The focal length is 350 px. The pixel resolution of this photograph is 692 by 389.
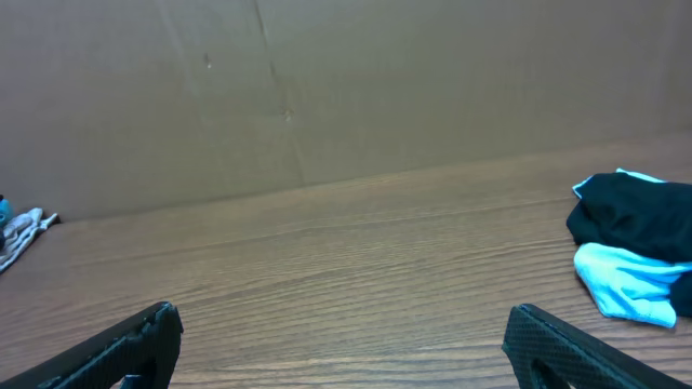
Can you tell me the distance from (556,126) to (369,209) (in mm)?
353

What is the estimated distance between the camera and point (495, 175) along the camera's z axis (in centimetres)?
55.4

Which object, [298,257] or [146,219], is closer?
[298,257]

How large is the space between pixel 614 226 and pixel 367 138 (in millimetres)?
371

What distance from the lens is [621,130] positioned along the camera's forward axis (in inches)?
23.12

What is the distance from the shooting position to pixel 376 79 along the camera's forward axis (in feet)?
1.845

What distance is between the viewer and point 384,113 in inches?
23.09

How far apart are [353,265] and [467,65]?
1.200 ft

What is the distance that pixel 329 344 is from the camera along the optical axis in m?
0.319

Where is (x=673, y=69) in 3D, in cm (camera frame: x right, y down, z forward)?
(51.5, -19.3, 54.3)

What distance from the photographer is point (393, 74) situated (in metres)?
0.557

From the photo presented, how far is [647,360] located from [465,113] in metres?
0.417

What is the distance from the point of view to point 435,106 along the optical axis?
1.899 ft

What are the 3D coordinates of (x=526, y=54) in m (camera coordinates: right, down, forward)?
(0.284, -0.215, 0.540)

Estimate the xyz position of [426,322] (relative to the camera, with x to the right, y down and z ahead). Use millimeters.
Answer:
(77, 118, 320)

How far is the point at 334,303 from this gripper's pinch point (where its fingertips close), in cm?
28.2

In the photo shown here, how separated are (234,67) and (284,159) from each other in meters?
0.172

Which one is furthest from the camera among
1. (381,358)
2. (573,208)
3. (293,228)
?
(293,228)

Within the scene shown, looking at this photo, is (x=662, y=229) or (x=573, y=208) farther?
(x=573, y=208)

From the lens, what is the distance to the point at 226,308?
1.270 feet

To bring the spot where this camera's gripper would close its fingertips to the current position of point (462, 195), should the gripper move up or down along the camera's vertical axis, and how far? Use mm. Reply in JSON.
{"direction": "up", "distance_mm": 32}

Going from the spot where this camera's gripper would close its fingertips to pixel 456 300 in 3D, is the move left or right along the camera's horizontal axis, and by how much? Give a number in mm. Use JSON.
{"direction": "right", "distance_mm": 110}

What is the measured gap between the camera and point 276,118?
0.596m

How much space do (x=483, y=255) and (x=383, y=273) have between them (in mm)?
114

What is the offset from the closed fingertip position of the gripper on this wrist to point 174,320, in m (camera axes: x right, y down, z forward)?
(-0.044, -0.001, -0.002)

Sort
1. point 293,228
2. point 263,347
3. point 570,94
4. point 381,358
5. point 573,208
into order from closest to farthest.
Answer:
point 381,358 < point 263,347 < point 573,208 < point 293,228 < point 570,94
